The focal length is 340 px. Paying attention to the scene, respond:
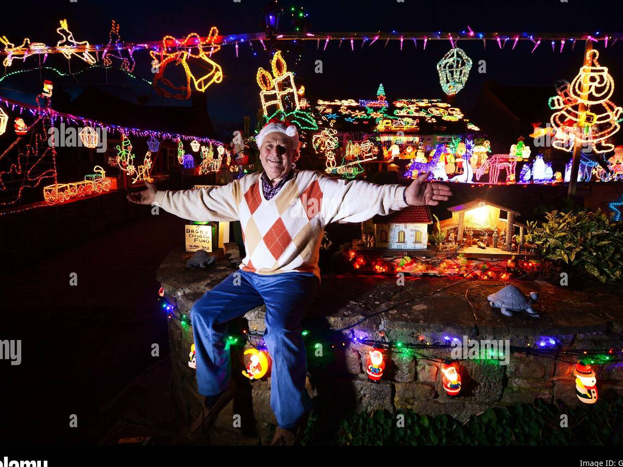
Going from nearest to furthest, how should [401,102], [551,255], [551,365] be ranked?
[551,365]
[551,255]
[401,102]

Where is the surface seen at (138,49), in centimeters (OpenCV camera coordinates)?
(-293, -310, 577)

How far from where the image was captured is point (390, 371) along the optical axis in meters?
3.03

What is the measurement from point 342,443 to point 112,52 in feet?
22.6

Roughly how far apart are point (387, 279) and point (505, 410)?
1607 mm

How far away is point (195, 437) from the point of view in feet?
9.73

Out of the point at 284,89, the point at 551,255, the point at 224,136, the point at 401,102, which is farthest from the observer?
the point at 224,136

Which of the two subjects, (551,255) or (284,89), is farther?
(284,89)

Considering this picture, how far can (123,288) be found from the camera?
7.11m

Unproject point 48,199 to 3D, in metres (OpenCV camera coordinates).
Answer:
(-7.25, -0.93, 9.45)

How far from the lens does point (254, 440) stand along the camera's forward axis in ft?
10.8

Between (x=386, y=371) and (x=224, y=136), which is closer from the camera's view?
(x=386, y=371)

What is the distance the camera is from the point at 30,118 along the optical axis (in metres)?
11.2

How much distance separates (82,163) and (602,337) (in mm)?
18789

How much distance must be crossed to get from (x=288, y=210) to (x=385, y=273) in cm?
165

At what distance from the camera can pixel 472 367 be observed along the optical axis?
2.94m

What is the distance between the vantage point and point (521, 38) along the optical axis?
508 centimetres

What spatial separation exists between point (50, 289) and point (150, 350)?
3453 mm

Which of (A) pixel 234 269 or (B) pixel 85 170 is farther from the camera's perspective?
(B) pixel 85 170

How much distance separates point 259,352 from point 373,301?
1155 mm

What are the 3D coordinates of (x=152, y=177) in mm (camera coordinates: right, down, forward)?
(-8243, -2911, 17649)

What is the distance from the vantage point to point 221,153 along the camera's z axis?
2465 centimetres

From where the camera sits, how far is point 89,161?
19.4m
